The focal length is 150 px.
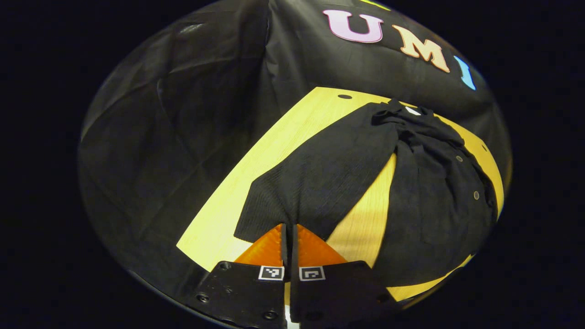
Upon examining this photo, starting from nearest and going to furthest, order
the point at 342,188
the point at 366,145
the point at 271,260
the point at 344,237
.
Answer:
the point at 271,260 < the point at 344,237 < the point at 342,188 < the point at 366,145

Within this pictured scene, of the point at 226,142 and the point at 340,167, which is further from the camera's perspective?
the point at 226,142

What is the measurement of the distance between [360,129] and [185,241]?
347mm

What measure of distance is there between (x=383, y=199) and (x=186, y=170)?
47.0cm

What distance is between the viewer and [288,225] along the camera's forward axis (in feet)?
0.438

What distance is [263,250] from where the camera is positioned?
8.6 centimetres

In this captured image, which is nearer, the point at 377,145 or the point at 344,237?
the point at 344,237

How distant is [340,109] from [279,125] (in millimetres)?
174

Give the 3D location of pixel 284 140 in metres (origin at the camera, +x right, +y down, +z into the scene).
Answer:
(-0.013, -0.050, 0.239)

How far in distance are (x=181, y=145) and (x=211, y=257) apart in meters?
0.353

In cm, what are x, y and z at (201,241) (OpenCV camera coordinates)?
(-10.3, 9.6, 11.9)

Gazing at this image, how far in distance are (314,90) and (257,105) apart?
29.7cm

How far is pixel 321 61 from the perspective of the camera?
538 millimetres

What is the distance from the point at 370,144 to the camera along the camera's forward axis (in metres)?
0.213

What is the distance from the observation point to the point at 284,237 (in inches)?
4.14

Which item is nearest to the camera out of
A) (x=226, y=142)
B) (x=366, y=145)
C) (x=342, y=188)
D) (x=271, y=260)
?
(x=271, y=260)

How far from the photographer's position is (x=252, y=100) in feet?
1.914

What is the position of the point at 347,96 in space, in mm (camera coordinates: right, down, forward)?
(193, -279, 430)

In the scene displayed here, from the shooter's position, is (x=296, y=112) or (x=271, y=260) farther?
(x=296, y=112)

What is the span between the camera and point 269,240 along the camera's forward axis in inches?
3.92

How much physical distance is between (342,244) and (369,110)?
0.342 m

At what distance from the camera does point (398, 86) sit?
18.19 inches

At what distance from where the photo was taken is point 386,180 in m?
0.163
